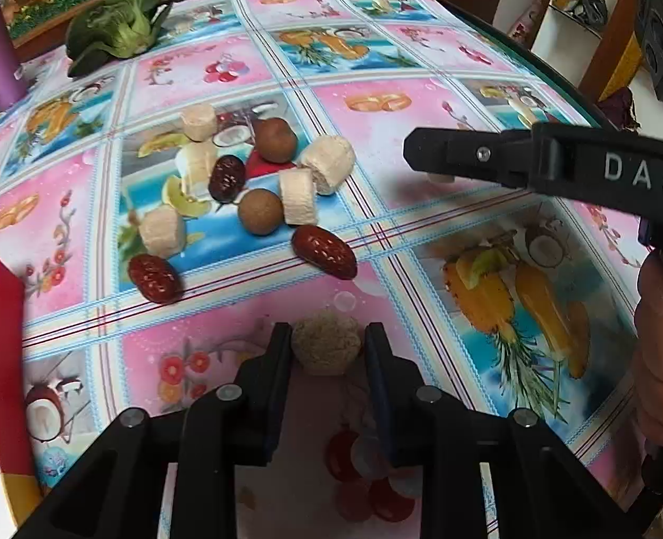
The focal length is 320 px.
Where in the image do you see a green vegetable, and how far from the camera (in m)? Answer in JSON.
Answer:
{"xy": [119, 26], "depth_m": 0.207}

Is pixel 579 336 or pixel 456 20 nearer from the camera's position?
pixel 579 336

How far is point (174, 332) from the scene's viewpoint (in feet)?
0.416

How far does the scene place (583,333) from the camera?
138 mm

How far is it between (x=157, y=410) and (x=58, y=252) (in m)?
0.113

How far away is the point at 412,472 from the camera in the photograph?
106 millimetres

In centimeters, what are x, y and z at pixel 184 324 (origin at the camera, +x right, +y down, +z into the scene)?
(-6.4, 2.4, 12.9)

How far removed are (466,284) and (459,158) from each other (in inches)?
2.67

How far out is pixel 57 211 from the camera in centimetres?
15.1

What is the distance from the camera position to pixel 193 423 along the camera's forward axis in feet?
0.214

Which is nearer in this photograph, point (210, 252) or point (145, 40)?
point (210, 252)

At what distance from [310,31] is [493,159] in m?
0.302

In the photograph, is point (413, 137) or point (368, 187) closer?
point (413, 137)

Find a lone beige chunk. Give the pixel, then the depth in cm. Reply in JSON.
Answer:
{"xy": [326, 346], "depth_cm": 11.1}

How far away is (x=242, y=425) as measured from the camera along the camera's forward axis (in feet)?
0.234

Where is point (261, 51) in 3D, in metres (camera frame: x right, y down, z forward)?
(-0.065, -0.204, 0.250)

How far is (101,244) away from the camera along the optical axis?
0.144 m

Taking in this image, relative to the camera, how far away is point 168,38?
275 mm

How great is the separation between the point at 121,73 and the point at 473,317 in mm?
369

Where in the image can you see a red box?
(9, 326)
